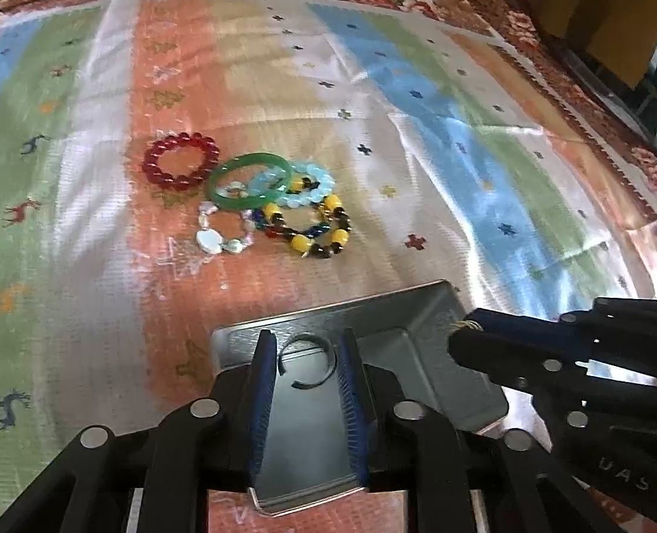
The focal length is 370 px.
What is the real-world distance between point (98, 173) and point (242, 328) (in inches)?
8.41

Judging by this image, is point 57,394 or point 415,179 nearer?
point 57,394

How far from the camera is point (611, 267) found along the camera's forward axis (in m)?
0.396

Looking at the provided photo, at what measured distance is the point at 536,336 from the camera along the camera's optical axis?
0.129 meters

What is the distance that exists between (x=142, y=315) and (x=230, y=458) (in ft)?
0.589

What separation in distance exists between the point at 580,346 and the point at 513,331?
3.2 centimetres

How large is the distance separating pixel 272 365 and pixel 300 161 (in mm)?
261

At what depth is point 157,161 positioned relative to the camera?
0.288m

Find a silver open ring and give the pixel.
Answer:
(308, 361)

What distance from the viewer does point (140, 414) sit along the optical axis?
0.182 metres

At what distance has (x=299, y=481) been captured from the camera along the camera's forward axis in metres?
0.188

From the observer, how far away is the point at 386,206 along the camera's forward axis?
1.075 ft

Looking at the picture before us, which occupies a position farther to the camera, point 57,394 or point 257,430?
point 57,394

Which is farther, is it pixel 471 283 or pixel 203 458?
pixel 471 283

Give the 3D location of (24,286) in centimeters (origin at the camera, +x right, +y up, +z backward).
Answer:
(-21.5, -1.7, -19.3)

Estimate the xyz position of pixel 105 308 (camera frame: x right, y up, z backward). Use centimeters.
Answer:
(-14.7, -2.9, -20.7)

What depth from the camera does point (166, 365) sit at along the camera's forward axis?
0.670 feet

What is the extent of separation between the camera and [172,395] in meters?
0.196

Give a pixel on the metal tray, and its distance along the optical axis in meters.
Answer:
[424,330], 0.233 meters
